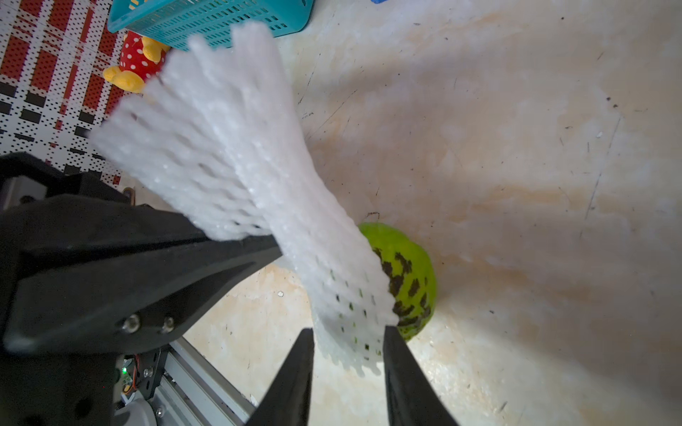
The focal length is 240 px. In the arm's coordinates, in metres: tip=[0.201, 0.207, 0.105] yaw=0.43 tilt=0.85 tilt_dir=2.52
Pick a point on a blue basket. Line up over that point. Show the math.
Blue basket: at (164, 20)
Spot straight below the gripper: (410, 313)
Offset right in the image ≈ -0.265 m
Offset up in the image ≈ 0.313 m
Image right, in the arm's axes = (cos(yaw), sin(yaw)) = (cos(0.43), sin(0.43)) = (0.909, 0.417)
Image up, in the arm's axes = (-sin(yaw), cos(yaw)) = (-0.417, 0.909)
Move = offset right × image right + offset up × image up = -0.265 × (0.909, 0.417) + 0.313 × (-0.417, 0.909) = (-0.371, 0.174) m
New position = tip + move = (0.201, 0.207) + (-0.371, 0.174) = (-0.170, 0.381) m
Distance to move = √((-0.371)² + 0.174²) = 0.410 m
Already lined up (within 0.02 m)? 0.410 ≥ 0.02, so no
